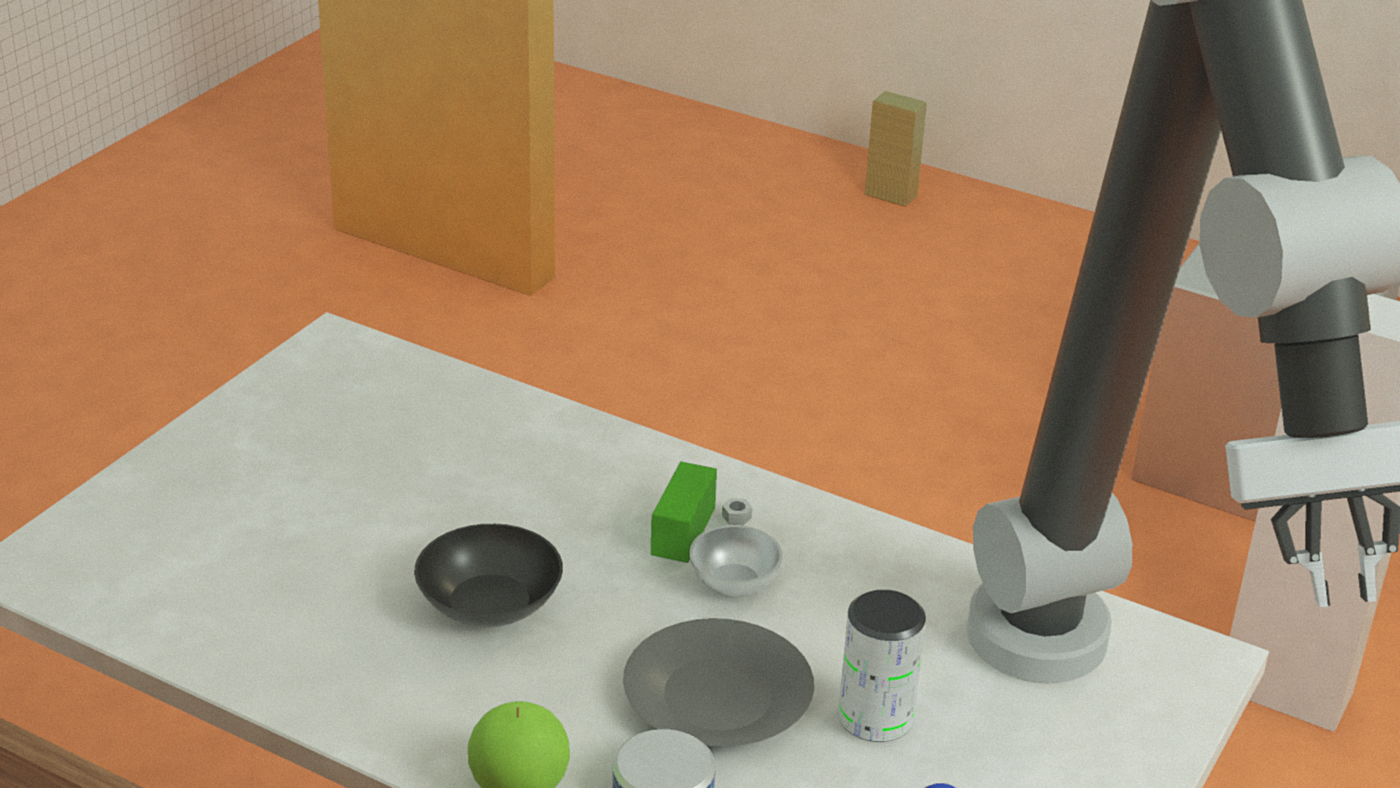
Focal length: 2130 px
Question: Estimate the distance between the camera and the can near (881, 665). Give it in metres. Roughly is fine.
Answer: Approximately 1.8 m.

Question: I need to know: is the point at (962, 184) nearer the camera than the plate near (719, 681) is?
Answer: No.

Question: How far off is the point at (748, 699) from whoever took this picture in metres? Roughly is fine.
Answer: Approximately 1.9 m.

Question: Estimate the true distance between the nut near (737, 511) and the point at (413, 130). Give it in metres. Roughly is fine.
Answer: Approximately 2.1 m.

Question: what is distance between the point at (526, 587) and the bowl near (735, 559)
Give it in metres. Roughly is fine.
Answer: Approximately 0.2 m.

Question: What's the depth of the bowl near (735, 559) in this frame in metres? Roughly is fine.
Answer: Approximately 2.0 m.

